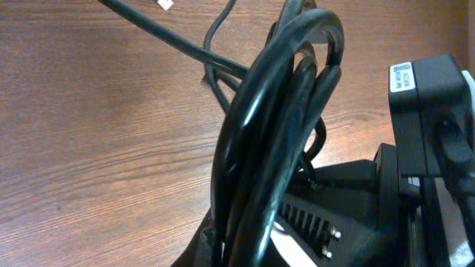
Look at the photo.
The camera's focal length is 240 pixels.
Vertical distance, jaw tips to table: 8 inches.
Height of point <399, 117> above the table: 9 inches.
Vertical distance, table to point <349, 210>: 8 inches.
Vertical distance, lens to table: 11 inches.
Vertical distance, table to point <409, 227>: 9 inches.
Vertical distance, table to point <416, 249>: 9 inches.
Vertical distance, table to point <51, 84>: 0 inches.
